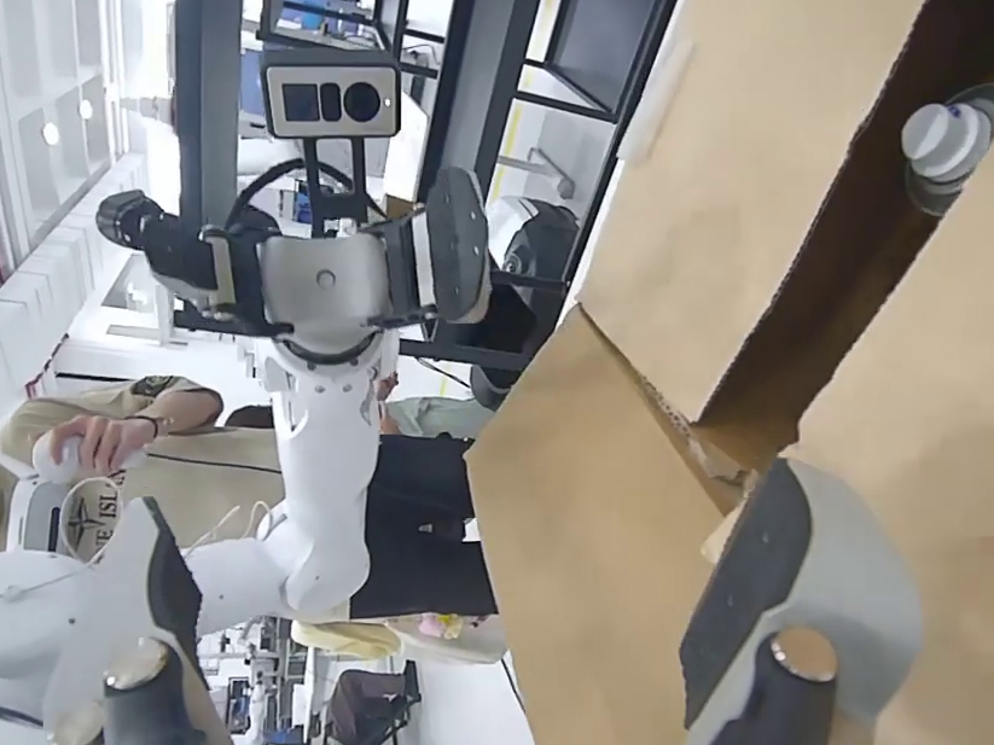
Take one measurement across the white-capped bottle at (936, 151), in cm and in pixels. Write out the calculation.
Actual size ≈ 3.7 cm
Edge pixels: (908, 194), (982, 85)
Size in the image = √((982 − 908)² + (194 − 85)²) = 132 px
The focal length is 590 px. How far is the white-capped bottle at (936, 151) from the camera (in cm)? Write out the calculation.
Distance = focal length × actual size / size in the image = 590 × 3.7 / 132 = 16.5 cm
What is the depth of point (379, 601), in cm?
99.3
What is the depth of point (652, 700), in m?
0.20
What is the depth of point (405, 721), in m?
2.77
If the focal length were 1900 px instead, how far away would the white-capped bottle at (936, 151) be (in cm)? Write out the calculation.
Distance = focal length × actual size / size in the image = 1900 × 3.7 / 132 = 53.3 cm
